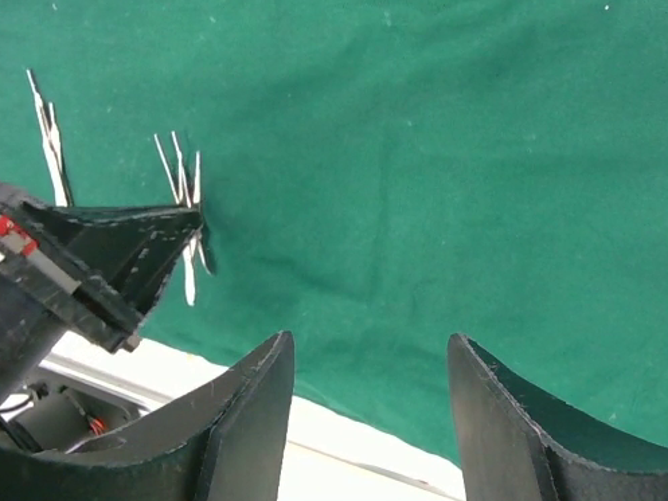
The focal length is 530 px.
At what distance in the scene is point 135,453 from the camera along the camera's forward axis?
6.6cm

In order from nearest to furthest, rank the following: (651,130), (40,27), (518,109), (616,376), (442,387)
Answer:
(651,130), (518,109), (616,376), (442,387), (40,27)

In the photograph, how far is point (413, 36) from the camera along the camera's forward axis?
0.246 m

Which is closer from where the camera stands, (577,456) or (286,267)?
(577,456)

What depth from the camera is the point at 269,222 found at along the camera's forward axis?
0.341 meters

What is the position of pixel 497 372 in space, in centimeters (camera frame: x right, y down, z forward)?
(3.4, 2.5, 10.5)

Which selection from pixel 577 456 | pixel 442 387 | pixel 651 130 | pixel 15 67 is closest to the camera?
pixel 577 456

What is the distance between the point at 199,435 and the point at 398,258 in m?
0.230

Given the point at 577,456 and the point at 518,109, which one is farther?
the point at 518,109

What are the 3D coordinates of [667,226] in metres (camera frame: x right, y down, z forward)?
(0.143, -0.011, 0.216)

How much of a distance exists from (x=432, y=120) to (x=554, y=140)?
2.31 inches

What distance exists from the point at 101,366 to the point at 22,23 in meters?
0.317

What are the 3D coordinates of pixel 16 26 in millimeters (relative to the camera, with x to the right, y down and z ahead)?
(-225, -159, 400)

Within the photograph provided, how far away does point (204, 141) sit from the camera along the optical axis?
0.344 metres

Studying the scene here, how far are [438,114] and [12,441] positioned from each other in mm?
519

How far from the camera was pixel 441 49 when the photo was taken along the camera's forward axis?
24.1 centimetres

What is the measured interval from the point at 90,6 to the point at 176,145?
99 mm

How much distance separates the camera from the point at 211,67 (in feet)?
1.043

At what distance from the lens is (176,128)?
353mm

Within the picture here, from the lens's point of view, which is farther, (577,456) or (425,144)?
(425,144)

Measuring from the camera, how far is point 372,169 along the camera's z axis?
0.286 m

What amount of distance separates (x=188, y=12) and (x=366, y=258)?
0.172m

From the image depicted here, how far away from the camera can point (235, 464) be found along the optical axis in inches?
3.40
